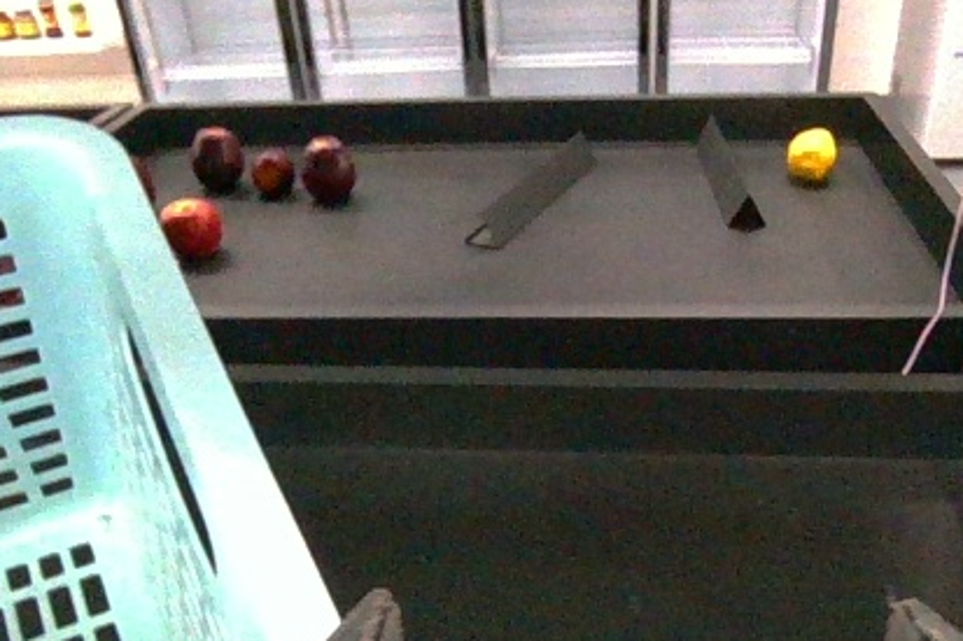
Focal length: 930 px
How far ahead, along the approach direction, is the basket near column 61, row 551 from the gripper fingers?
9.9 inches
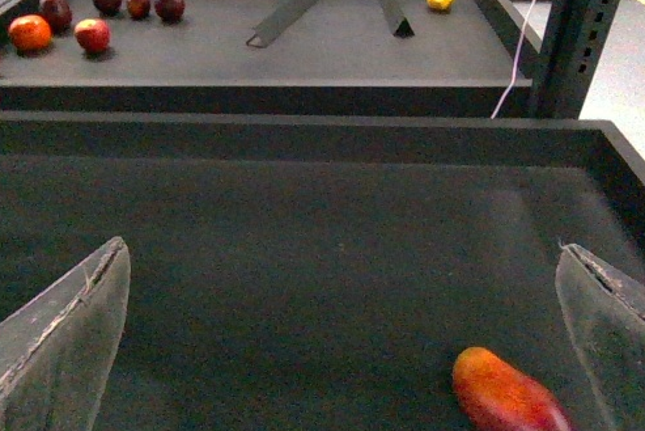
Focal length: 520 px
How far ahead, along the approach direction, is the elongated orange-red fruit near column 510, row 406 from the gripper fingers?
7.5 inches
